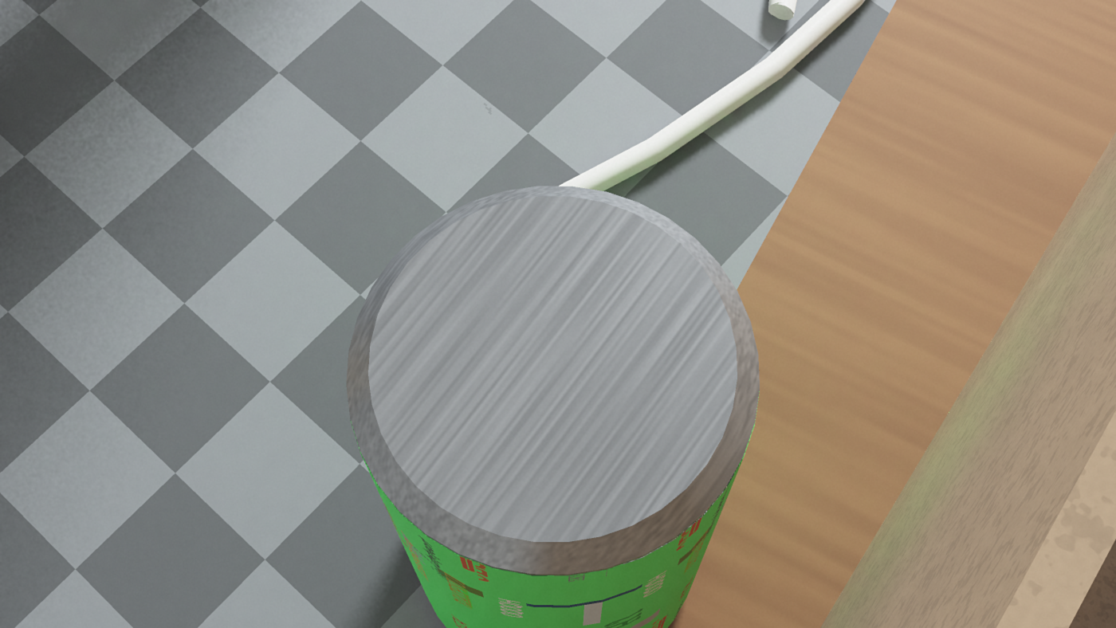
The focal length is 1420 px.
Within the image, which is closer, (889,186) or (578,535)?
(578,535)

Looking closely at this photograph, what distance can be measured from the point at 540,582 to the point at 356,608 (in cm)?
12.2

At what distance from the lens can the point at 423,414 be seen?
21.9 centimetres

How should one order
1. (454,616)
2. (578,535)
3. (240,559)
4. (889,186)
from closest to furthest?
(578,535) → (454,616) → (240,559) → (889,186)

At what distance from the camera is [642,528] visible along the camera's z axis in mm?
213

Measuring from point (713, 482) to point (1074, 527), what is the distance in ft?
0.349

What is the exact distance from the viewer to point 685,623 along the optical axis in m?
0.328

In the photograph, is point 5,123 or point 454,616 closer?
point 454,616

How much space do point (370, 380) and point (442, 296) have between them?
0.059 feet

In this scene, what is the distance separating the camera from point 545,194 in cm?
23.5

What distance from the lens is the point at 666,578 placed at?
0.247 m

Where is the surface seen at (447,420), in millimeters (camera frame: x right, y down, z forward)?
(-17, 16, 219)

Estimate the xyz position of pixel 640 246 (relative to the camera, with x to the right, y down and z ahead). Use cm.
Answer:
(1.3, -1.1, 23.0)

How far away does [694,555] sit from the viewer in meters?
0.254

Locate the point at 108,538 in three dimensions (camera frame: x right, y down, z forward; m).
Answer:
(-0.107, 0.053, 0.337)

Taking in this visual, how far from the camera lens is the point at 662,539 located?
0.706 ft

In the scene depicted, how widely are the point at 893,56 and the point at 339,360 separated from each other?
170 mm

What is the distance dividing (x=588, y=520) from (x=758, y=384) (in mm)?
36

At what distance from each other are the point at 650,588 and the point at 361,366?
65mm

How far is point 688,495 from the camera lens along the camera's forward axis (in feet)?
0.706

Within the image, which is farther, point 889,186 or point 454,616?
point 889,186

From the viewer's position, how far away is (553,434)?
21.8 cm

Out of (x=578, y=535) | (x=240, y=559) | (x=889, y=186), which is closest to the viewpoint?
(x=578, y=535)
